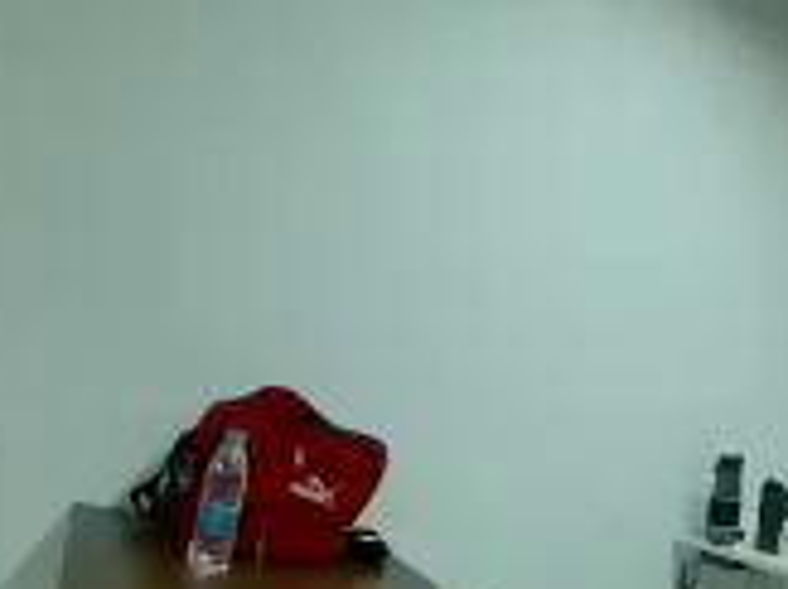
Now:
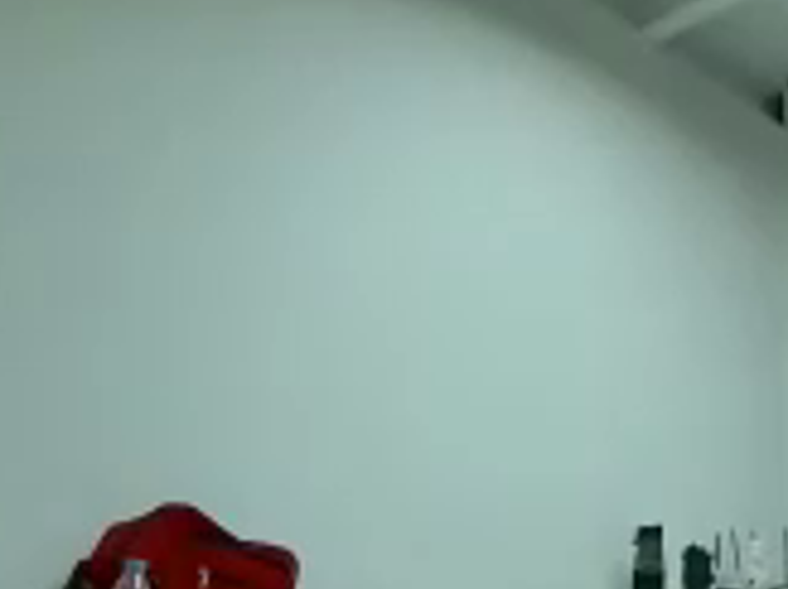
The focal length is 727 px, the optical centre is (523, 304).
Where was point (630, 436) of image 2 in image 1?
[722, 370]
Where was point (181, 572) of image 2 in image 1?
[278, 449]
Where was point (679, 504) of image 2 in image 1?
[763, 438]
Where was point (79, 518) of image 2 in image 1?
[182, 400]
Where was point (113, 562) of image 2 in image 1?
[214, 435]
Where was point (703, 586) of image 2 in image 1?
[778, 521]
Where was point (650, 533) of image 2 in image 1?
[730, 463]
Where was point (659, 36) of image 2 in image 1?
out of view
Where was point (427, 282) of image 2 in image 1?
[531, 197]
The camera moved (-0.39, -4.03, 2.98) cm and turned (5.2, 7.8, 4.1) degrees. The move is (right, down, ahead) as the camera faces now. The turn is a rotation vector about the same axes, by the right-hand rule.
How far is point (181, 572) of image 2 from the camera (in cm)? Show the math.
Match in image 1: (278, 449)
Lens distortion: too large to triangulate
Estimated depth ≈ 111.1 cm
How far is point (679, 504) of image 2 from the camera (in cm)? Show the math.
Match in image 1: (763, 438)
Lens distortion: small
With the camera's turn undone = (763, 438) rotated by (-5.2, -7.8, -4.1) degrees = (672, 488)
Shift in y = 488 - 504 = -16 px
Pixels from centre = 488 - 304 = 184 px
Depth = (focal length · move down - pixels from centre · move ahead) / shift = (727 · (-4.03) - 184 · 2.98) / (-16) = (-2929.81 - 548.32) / (-16) = -3478.13 / (-16) = 217.4 cm
